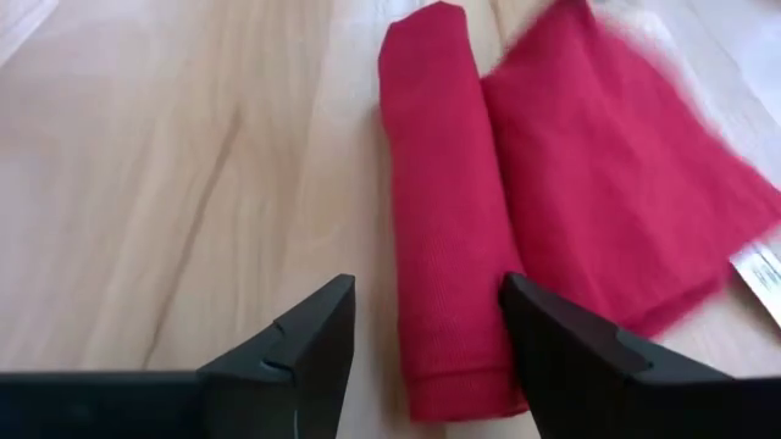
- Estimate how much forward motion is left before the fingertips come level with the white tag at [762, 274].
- 3.7 centimeters.
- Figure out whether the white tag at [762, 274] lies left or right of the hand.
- Right.
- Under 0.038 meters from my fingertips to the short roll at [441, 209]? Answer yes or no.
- Yes.
